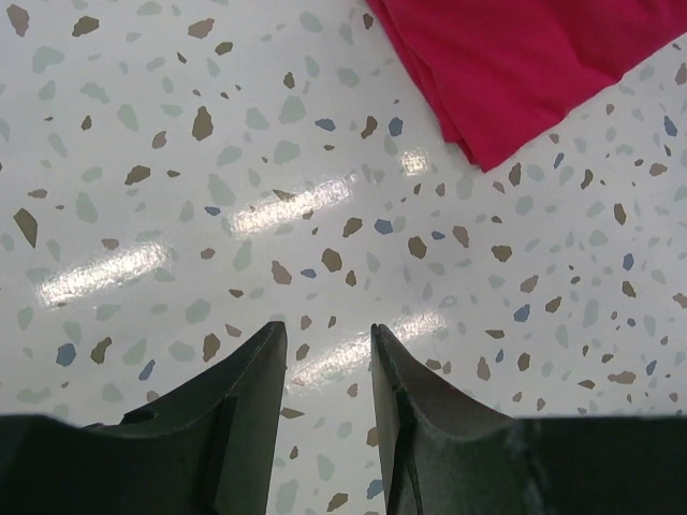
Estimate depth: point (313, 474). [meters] Approximately 0.323 meters
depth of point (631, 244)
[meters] Approximately 0.387 meters
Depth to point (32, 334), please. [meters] Approximately 0.281 meters
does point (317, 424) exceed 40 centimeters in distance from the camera No
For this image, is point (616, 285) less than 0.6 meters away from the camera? Yes
